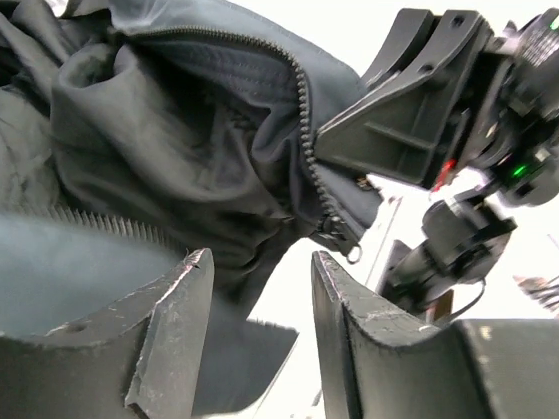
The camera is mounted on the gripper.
(1) Is distance camera to point [468, 263] smaller than 7 inches?
Solution: no
(2) What's the camera depth reading for point [257, 416]?
Solution: Around 12 inches.
(3) From the camera, how far is point [395, 268]?
Solution: Looks like 20 inches.
(4) please estimate depth for point [300, 359]
Solution: Its depth is about 14 inches.
(5) in the picture how much farther away point [138, 132] is than point [205, 285]
Solution: It's 3 inches farther away.
(6) Guess how far point [314, 223] is from the lens.
Solution: Around 8 inches.
